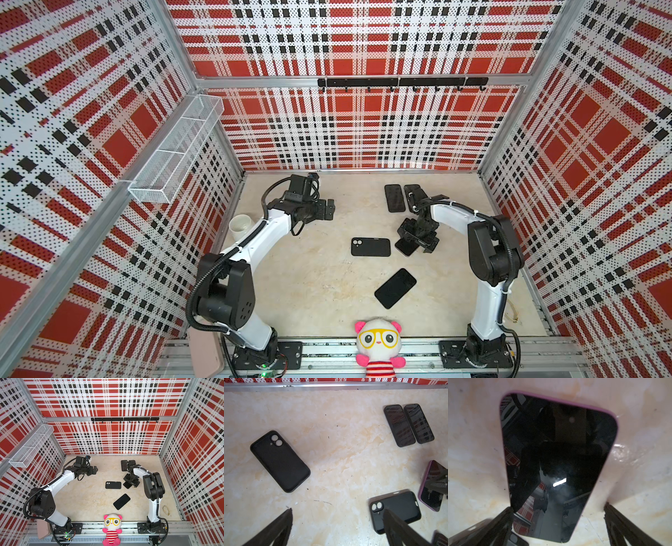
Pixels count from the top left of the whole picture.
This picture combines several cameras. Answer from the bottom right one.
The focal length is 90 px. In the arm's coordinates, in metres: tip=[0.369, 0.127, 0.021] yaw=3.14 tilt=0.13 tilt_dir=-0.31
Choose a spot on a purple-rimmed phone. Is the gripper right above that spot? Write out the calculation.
Purple-rimmed phone: pixel (558, 451)
Going straight down, the gripper lands at: (559, 505)
Gap right in the image ~ -0.001 m
Gap up in the image ~ 0.060 m
Image right, in the arm's axes = (cos(yaw), sin(yaw)) = (cos(3.14), sin(3.14)) = (-1.000, 0.002)
Image up, in the arm's axes = (-sin(yaw), cos(yaw)) = (-0.002, -1.000)
Move = gap right * image right + gap up * image up = -0.001 * (-1.000, 0.002) + 0.060 * (-0.002, -1.000) = (0.001, -0.060) m
New position = tip + move = (0.369, 0.127) + (0.001, -0.060) = (0.370, 0.067) m
Distance to move = sqrt(0.001**2 + (-0.060)**2) = 0.060 m
Lined up (within 0.02 m)? 0.060 >= 0.02, so no
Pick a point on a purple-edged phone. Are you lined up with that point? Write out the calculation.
Purple-edged phone: pixel (558, 465)
Going straight down, the gripper lands at: (559, 505)
Gap right in the image ~ -0.001 m
Gap up in the image ~ 0.047 m
Image right, in the arm's axes = (cos(yaw), sin(yaw)) = (cos(3.14), sin(3.14)) = (-1.000, 0.002)
Image up, in the arm's axes = (-sin(yaw), cos(yaw)) = (-0.002, -1.000)
Move = gap right * image right + gap up * image up = -0.001 * (-1.000, 0.002) + 0.047 * (-0.002, -1.000) = (0.001, -0.047) m
New position = tip + move = (0.369, 0.127) + (0.001, -0.047) = (0.370, 0.080) m
Distance to move = sqrt(0.001**2 + (-0.047)**2) = 0.047 m
Lined up (within 0.02 m)? 0.047 >= 0.02, so no
